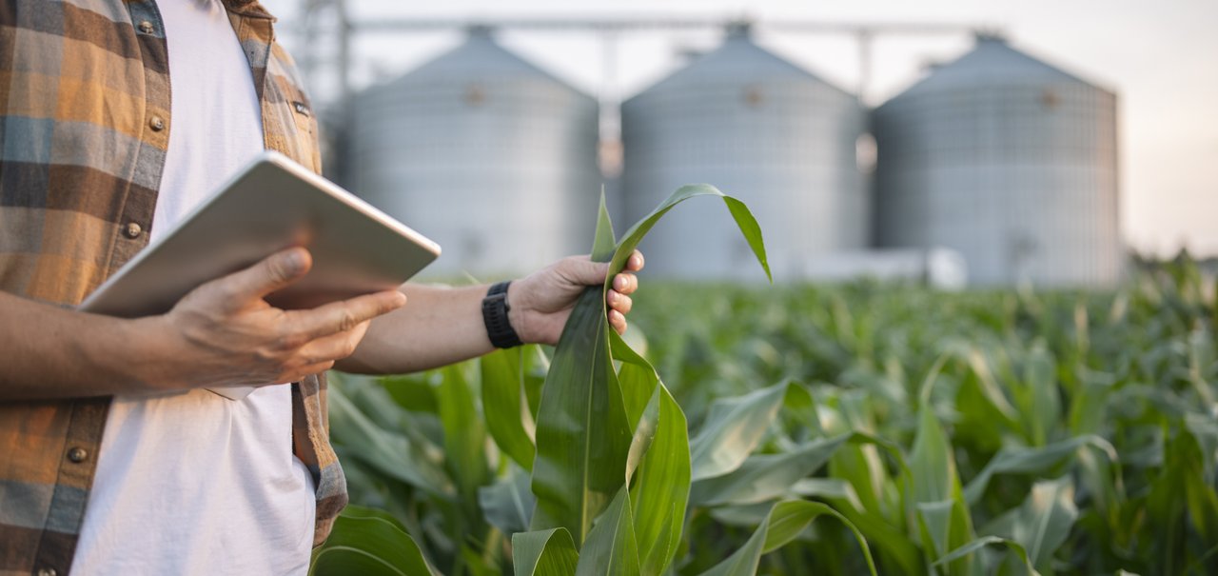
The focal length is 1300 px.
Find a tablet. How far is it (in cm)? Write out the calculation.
Location: (269, 230)
Edge pixels: (82, 304), (435, 243)
Apparent span = √((435 - 82)² + (304 - 243)²) = 358 px
Actual span ≈ 24.0 cm
Distance from the camera = focal length · actual span / apparent span = 1300 · 24.0 / 358 = 87.2 cm
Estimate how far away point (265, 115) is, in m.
0.907
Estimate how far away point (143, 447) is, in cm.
88.6
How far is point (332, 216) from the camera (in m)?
0.868
